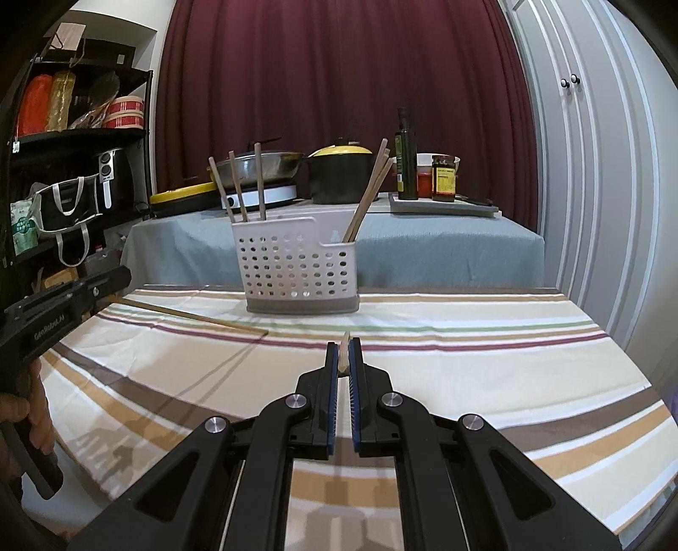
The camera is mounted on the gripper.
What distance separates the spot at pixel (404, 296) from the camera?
It's roughly 43.1 cm from the lens.
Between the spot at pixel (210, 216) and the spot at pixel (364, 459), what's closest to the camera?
It looks like the spot at pixel (364, 459) is nearer.
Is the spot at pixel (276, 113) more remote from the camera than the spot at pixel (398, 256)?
yep
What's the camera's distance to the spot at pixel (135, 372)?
Estimated at 25.0 cm.
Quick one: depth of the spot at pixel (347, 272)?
I'd estimate 37.3 cm.
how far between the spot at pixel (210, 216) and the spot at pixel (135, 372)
That's roughly 60.4 cm.
